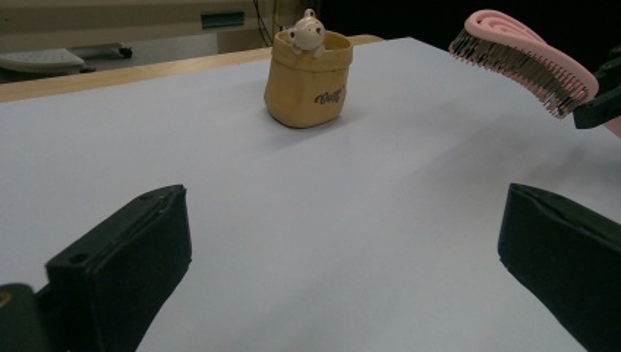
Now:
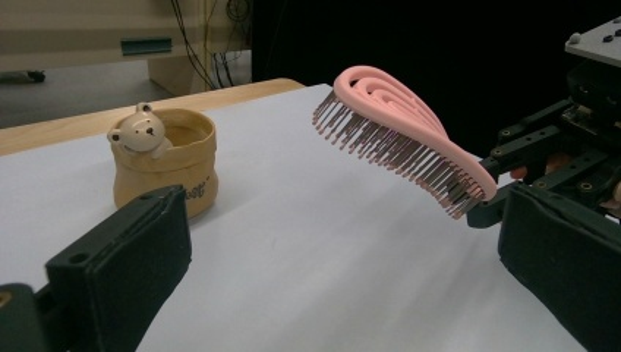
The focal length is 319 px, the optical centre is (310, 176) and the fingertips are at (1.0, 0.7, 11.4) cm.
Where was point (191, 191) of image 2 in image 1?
[331, 95]
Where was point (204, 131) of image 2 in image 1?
[338, 48]
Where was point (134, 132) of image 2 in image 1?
[307, 30]
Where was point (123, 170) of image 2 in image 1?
[284, 72]
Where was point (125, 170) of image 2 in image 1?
[286, 71]
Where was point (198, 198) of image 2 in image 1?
[334, 103]
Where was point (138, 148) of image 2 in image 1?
[305, 47]
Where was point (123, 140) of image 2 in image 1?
[296, 37]
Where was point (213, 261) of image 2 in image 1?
[341, 159]
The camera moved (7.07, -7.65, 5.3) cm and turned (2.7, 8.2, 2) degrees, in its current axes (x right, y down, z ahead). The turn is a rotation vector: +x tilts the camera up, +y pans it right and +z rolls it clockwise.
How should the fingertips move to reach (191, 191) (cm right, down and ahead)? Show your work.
Match in image 1: (331, 95)
Lens distortion: small
With the camera's turn undone = (331, 95) rotated by (-2.7, -8.2, -2) degrees = (283, 111)
Shift in x = 283 - 191 = 92 px
Pixels from centre = 283 - 310 = -27 px
Depth = (focal length · move right - pixels from centre · move ahead) / shift = (319 · 7.07 - (-27) · 5.3) / 92 = (2255.33 - (-143.1)) / 92 = 2398.43 / 92 = 26.1 cm
Right of the camera = (x - centre x) · depth / focal length = (191 - 310) · 26.1 / 319 = -9.7 cm
Down from the camera = (y - centre y) · depth / focal length = (191 - 176) · 26.1 / 319 = 1.2 cm
From the fingertips = (right, down, depth) - fingertips = (-9.7, 1.2, 26.1) - (1.0, 0.7, 11.4) = (-10.7, 0.5, 14.7) cm
Would the fingertips close on that exact spot? no
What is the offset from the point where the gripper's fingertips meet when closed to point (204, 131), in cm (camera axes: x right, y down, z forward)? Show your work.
Match in image 1: (338, 48)
Lens distortion: small
With the camera's turn undone = (338, 48) rotated by (-2.7, -8.2, -2) degrees = (288, 65)
Shift in x = 288 - 204 = 84 px
Pixels from centre = 288 - 310 = -22 px
Depth = (focal length · move right - pixels from centre · move ahead) / shift = (319 · 7.07 - (-22) · 5.3) / 84 = (2255.33 - (-116.6)) / 84 = 2371.93 / 84 = 28.2 cm
Right of the camera = (x - centre x) · depth / focal length = (204 - 310) · 28.2 / 319 = -9.4 cm
Down from the camera = (y - centre y) · depth / focal length = (131 - 176) · 28.2 / 319 = -4.0 cm
From the fingertips = (right, down, depth) - fingertips = (-9.4, -4.0, 28.2) - (1.0, 0.7, 11.4) = (-10.4, -4.7, 16.8) cm
Would the fingertips close on that exact spot? no
